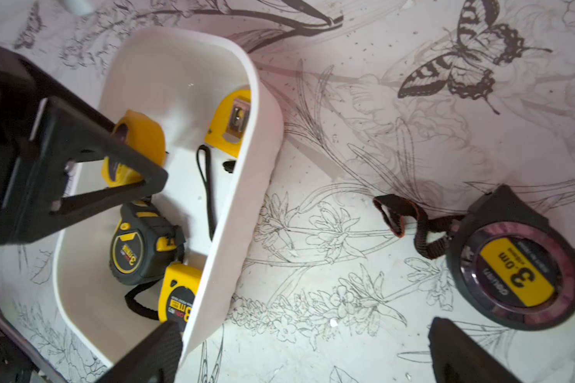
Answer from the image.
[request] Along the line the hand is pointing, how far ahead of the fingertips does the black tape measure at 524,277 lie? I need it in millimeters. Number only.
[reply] 39
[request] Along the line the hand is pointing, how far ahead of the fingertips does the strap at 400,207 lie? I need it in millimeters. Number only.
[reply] 85
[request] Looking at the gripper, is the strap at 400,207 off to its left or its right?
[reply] right
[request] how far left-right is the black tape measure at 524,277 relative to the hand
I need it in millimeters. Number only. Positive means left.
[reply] -113
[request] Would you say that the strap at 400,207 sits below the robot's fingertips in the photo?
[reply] no
